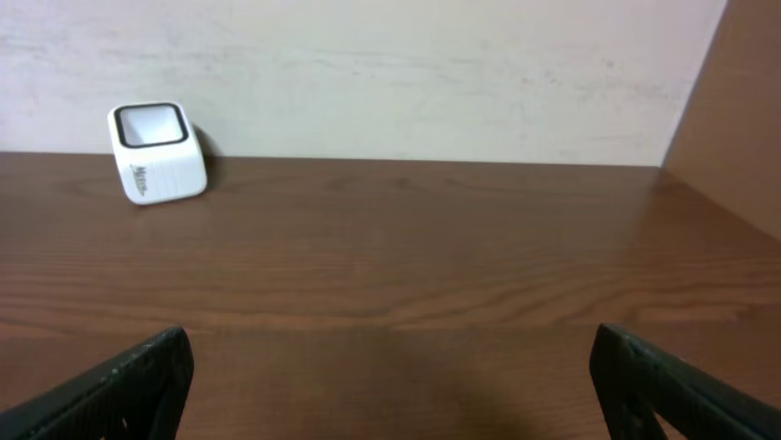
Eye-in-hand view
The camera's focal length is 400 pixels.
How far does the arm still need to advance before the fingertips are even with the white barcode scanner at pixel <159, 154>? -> 359 mm
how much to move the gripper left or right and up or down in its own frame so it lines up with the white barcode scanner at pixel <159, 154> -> 259 mm left / 47 mm down
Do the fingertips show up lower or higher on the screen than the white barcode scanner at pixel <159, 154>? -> lower
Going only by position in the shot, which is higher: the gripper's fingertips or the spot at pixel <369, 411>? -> the gripper's fingertips
